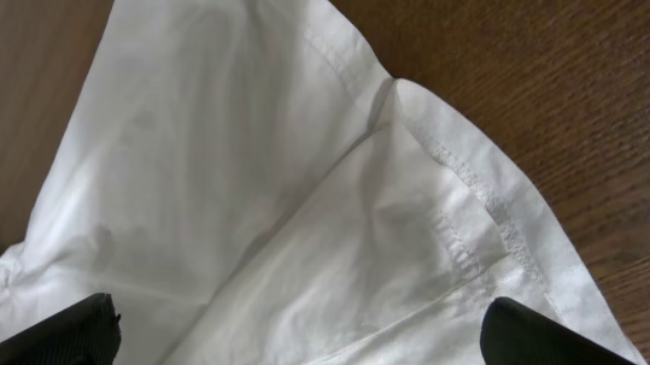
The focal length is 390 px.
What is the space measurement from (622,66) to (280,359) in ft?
0.662

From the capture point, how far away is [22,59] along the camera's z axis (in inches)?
12.54

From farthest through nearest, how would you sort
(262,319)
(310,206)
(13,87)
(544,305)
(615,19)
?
(13,87) → (262,319) → (310,206) → (544,305) → (615,19)

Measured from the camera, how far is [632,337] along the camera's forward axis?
0.464ft

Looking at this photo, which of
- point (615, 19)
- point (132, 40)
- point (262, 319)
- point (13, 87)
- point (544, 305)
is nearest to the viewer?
point (615, 19)

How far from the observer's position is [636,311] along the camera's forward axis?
140 mm

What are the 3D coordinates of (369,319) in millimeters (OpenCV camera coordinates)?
(21, 65, 188)

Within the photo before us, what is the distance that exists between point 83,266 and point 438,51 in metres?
0.307

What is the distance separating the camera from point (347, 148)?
7.16 inches

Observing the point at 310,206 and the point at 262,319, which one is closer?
the point at 310,206

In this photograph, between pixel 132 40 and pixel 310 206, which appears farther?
pixel 132 40

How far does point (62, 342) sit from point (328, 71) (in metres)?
0.146

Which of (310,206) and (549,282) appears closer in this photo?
(549,282)

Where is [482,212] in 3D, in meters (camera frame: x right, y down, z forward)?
(0.062, 0.012, 0.159)

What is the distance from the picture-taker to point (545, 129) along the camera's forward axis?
0.475 ft

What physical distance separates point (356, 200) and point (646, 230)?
0.104m

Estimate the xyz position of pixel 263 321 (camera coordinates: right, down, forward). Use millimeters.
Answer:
(-35, 78, 220)

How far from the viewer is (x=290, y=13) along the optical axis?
0.187 meters

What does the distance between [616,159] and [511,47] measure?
0.171 feet

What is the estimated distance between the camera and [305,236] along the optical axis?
7.84 inches

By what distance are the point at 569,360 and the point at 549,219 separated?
0.089 m

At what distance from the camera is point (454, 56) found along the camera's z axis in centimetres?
15.6

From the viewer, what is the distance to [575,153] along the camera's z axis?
5.57 inches
